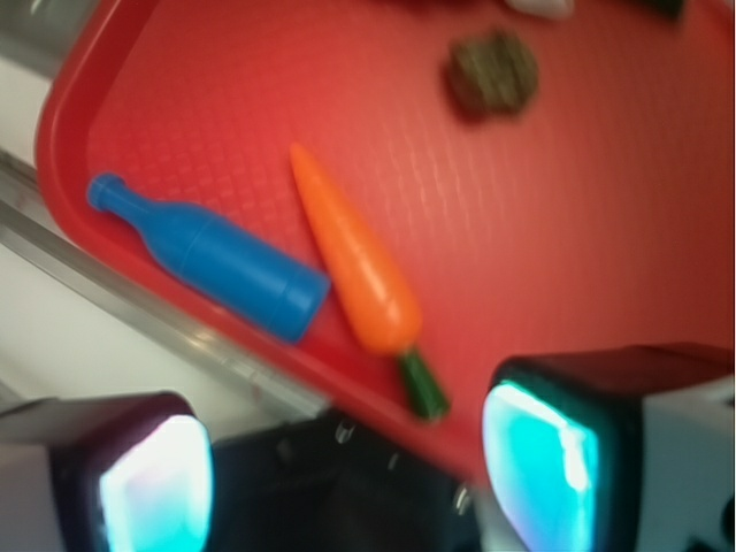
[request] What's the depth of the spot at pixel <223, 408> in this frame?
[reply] 17.1 centimeters
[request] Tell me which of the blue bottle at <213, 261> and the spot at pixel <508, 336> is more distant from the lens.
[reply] the spot at pixel <508, 336>
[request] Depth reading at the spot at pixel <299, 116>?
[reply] 17.1 centimeters
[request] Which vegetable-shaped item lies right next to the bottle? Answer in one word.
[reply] Carrot
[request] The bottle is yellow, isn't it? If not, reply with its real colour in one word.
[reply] Blue
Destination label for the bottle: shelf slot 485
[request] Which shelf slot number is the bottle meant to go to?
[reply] The bottle should go to shelf slot 485.
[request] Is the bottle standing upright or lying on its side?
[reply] The bottle is lying on its side.
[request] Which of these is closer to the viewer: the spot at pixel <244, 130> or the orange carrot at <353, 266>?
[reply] the orange carrot at <353, 266>
